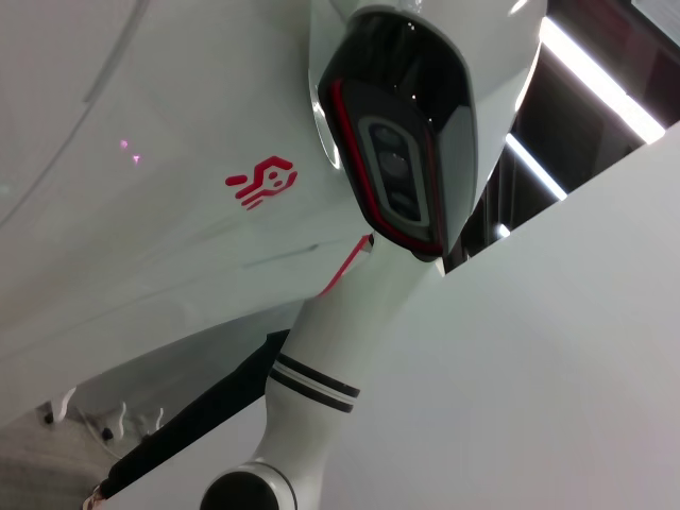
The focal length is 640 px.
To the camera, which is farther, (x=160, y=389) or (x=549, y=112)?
(x=549, y=112)

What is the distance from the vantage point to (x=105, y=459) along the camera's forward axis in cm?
275.8

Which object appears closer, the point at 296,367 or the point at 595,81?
the point at 296,367

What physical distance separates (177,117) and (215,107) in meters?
0.014

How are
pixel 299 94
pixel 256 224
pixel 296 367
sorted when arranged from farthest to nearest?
1. pixel 296 367
2. pixel 256 224
3. pixel 299 94

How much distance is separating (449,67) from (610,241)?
0.710 m

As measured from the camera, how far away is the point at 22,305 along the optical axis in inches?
10.52

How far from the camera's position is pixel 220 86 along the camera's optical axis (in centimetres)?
23.0

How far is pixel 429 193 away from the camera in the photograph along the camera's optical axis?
0.258 meters

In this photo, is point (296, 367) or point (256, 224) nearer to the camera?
point (256, 224)

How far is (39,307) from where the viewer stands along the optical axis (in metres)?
0.273

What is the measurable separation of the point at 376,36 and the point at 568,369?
25.99 inches

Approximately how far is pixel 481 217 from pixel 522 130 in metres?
1.334

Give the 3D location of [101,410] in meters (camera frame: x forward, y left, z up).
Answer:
(3.044, 1.153, -0.721)

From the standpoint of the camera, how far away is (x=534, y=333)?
80.8 cm

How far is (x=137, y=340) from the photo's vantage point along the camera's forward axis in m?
0.340

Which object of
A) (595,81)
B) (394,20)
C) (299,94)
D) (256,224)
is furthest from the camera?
(595,81)

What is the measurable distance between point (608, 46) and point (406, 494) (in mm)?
3875

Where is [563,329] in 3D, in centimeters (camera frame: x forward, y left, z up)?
(80.1, -26.8, -9.0)

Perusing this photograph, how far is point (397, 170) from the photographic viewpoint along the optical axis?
0.256 metres

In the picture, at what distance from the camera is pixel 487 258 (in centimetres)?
87.5

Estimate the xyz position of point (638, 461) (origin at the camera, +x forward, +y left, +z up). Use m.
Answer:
(0.709, -0.317, -0.223)

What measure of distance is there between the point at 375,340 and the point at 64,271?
10.32 inches
